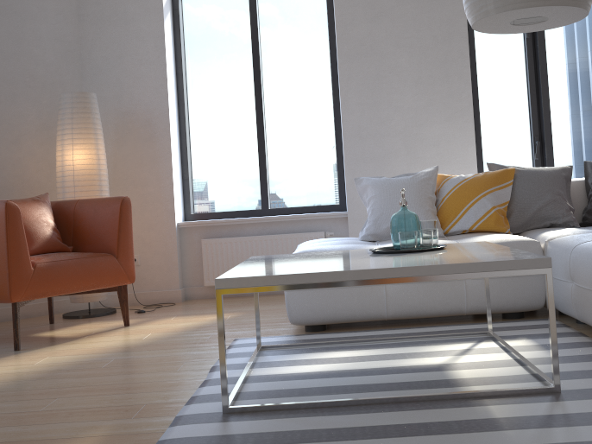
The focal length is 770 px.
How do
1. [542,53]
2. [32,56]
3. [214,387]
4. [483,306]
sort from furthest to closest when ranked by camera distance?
[542,53]
[32,56]
[483,306]
[214,387]

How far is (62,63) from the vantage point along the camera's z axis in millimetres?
5752

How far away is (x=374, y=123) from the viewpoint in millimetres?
5742

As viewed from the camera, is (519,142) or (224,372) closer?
(224,372)

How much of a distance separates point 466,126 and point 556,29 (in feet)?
4.14

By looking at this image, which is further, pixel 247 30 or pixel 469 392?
pixel 247 30

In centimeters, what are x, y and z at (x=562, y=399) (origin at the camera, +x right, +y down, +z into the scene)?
(83, 55, 237)

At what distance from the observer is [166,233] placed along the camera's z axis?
5.85 m

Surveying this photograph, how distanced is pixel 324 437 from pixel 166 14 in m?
4.47

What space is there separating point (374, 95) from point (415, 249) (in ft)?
9.32

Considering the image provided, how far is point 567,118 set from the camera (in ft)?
20.1

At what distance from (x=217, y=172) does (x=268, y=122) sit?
589 millimetres

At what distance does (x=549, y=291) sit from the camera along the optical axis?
2.44m

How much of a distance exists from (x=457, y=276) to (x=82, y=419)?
4.37ft

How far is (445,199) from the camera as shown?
4.60m

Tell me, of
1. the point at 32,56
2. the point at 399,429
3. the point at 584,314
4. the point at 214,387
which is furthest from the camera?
the point at 32,56

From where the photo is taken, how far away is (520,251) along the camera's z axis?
2.76m

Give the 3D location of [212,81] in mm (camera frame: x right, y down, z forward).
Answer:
(-682, -1151, 6269)

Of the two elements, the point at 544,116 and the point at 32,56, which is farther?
the point at 544,116

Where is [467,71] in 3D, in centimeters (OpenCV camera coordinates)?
(130, -114, 570)

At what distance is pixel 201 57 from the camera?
6.27 meters

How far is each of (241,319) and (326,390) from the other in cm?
207

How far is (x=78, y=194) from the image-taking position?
5.29 m
